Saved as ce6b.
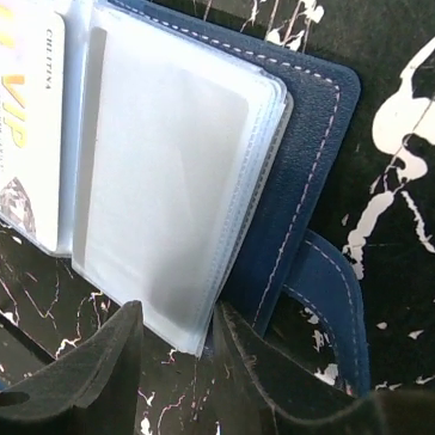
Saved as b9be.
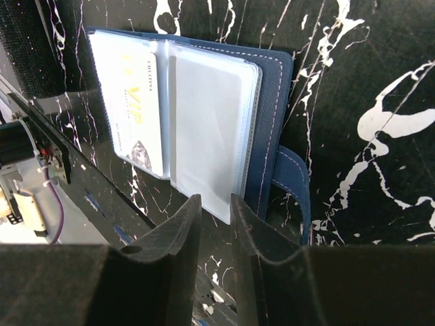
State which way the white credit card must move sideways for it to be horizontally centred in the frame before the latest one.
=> right
